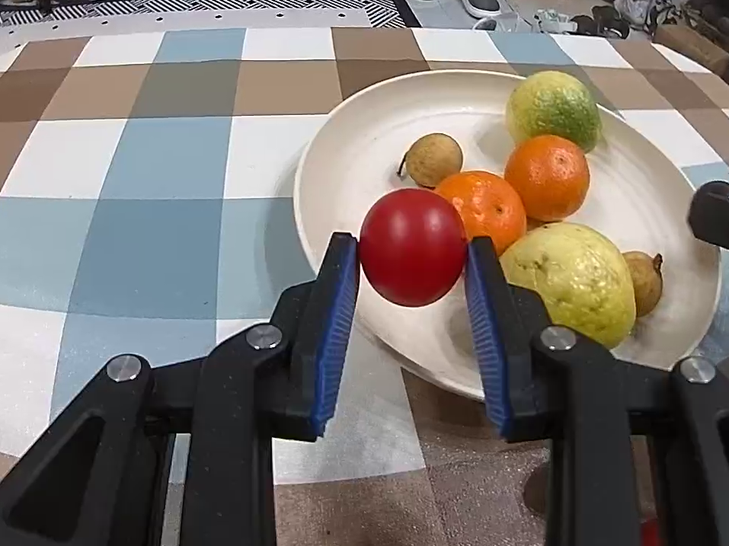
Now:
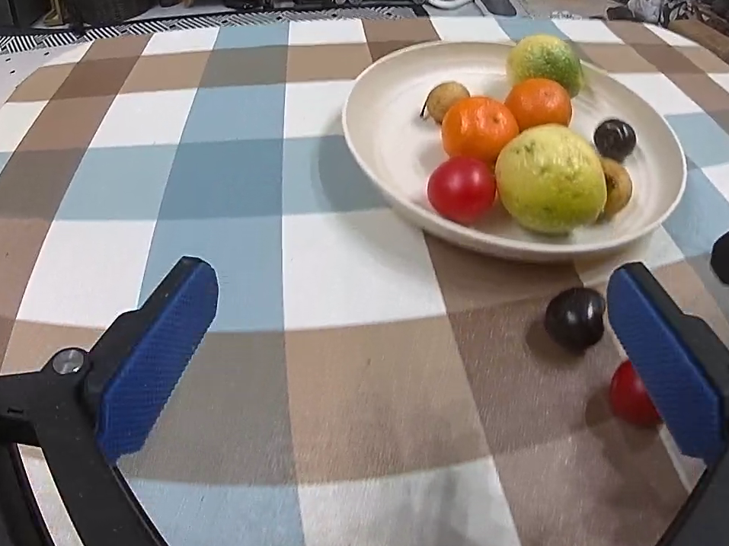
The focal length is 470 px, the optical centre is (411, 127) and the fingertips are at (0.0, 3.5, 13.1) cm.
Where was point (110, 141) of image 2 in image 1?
[23, 188]
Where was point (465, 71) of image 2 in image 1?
[455, 110]
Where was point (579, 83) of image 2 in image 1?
[595, 137]
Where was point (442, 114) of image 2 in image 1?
[427, 182]
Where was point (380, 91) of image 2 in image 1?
[348, 138]
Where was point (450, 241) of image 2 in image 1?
[432, 388]
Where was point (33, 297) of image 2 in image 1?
out of view
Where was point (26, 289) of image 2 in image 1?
out of view
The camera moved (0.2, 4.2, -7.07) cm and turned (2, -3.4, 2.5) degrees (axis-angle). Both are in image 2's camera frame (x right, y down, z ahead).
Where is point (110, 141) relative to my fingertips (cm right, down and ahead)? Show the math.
Match in image 1: (23, 188)
Lens distortion: too large to triangulate
Depth ≈ 28.1 cm
Right of the camera ≈ -21.2 cm
Down from the camera ≈ 1.0 cm
Offset = (right, down, depth) - fingertips = (-21.2, 1.0, 28.1) - (0.0, 3.5, 13.1) = (-21.2, -2.5, 15.0) cm
Would closing now pinch that exact spot? no
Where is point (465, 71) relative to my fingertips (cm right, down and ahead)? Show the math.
Match in image 1: (455, 110)
Lens distortion: small
Without the rotation = (455, 110) rotated by (-2, 3.4, -2.5) degrees = (483, 124)
Disparity in y = 124 - 71 = 53 px
Pixels from centre = 124 - 127 = -3 px
Depth = (focal length * move down - pixels from centre * move ahead) / disparity = (470 * 4.2 - (-3) * (-7.07)) / 53 = (1974 - 21.21) / 53 = 1952.79 / 53 = 36.8 cm
Right of the camera = (x - centre x) * depth / focal length = (465 - 411) * 36.8 / 470 = 4.2 cm
Down from the camera = (y - centre y) * depth / focal length = (71 - 127) * 36.8 / 470 = -4.4 cm
Offset = (right, down, depth) - fingertips = (4.2, -4.4, 36.8) - (0.0, 3.5, 13.1) = (4.2, -7.9, 23.7) cm
Would closing now pinch that exact spot? no
